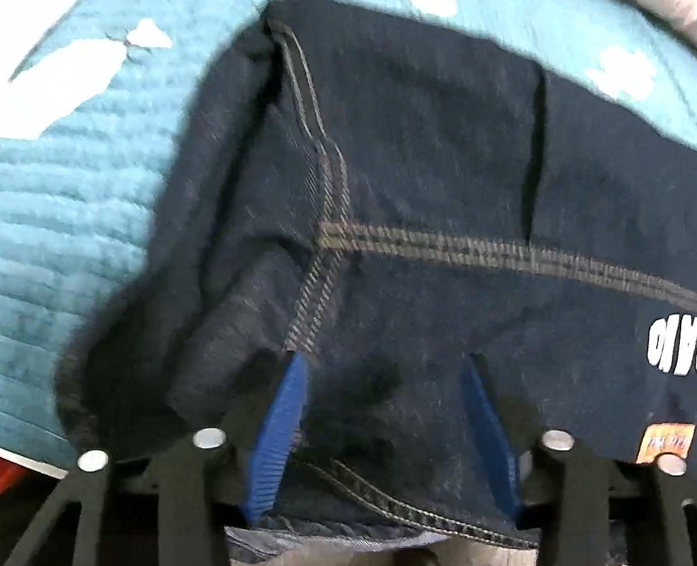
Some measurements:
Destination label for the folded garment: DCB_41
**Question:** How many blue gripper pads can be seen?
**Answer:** Two blue pads

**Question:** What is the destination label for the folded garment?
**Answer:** DCB_41

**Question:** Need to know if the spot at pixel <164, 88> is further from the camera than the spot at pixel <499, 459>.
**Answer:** Yes.

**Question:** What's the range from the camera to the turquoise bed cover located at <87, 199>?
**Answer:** 16.8 centimetres.

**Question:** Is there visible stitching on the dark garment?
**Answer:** Yes, the dark garment has visible lines of stitching.

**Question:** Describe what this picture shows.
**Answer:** A dark denim garment lies on a turquoise quilted cover with white designs, with a gripper's two blue-padded fingers reaching in from the bottom.

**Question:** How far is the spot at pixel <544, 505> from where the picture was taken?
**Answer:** 5.9 centimetres.

